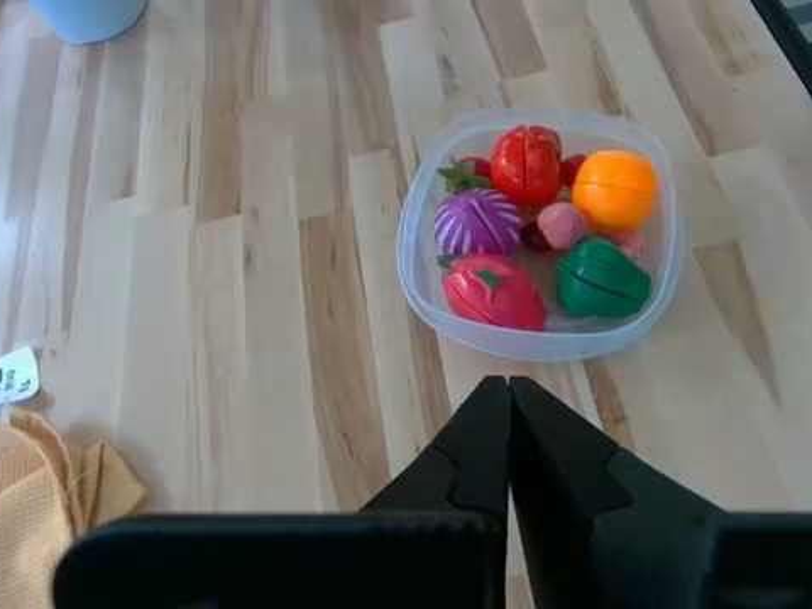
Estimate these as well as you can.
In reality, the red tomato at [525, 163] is 2 inches wide.
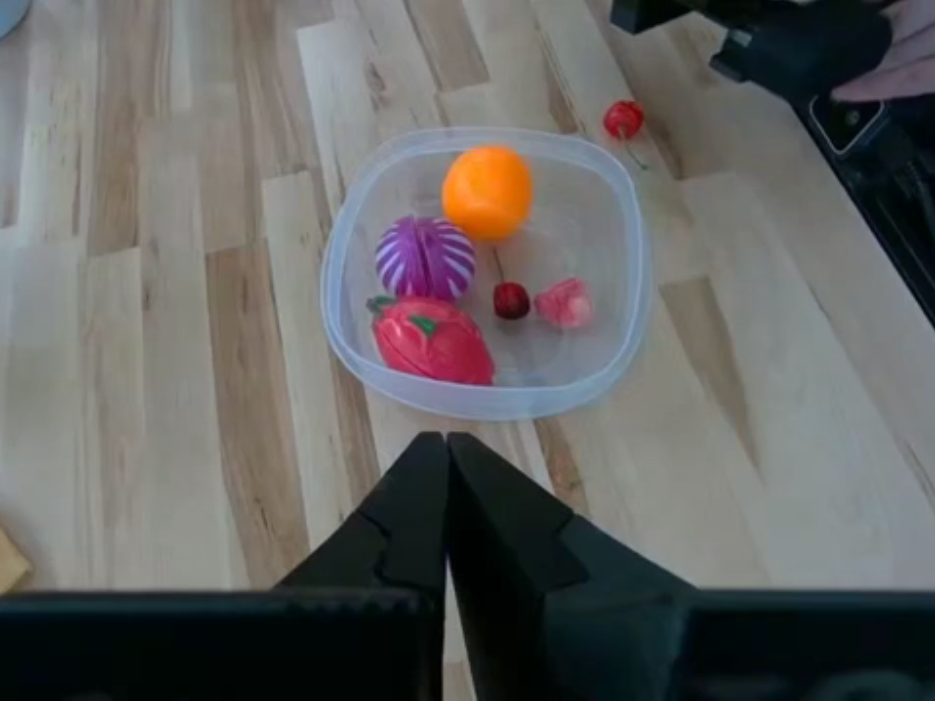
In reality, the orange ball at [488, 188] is 2 inches wide.
